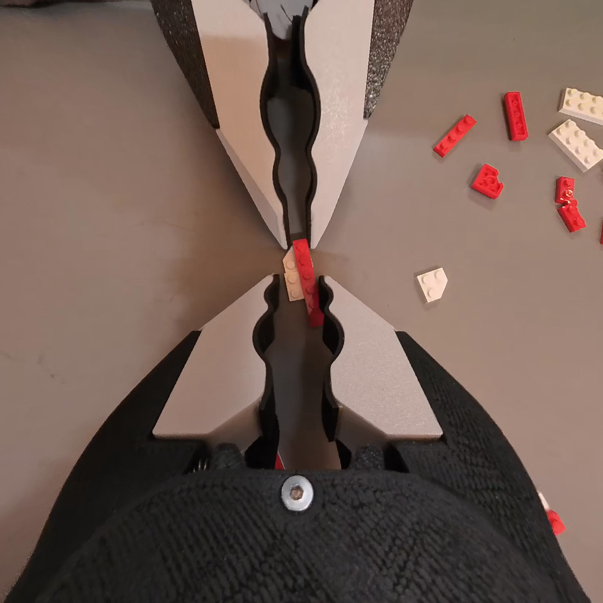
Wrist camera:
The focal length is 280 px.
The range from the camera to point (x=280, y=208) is 13 cm.
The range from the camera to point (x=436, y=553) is 4 cm.
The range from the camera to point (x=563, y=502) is 14 cm.
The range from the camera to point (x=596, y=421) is 15 cm.
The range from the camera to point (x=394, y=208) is 17 cm.
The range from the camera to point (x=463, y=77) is 18 cm.
